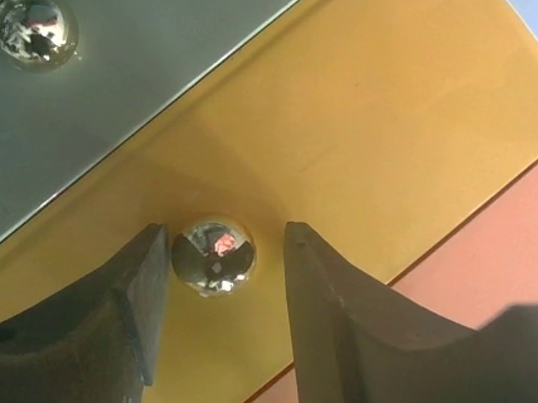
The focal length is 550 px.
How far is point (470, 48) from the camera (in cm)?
15.5
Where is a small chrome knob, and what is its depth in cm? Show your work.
Location: (35, 29)
Endpoints: (12, 56), (59, 2)
Apparent span = sqrt((59 - 12)^2 + (56 - 2)^2) = 72 px
Real span: about 1.9 cm
Depth = focal length * real span / apparent span = 550 * 1.9 / 72 = 14.5 cm
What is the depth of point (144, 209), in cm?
15.1
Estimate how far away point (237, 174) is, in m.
0.15
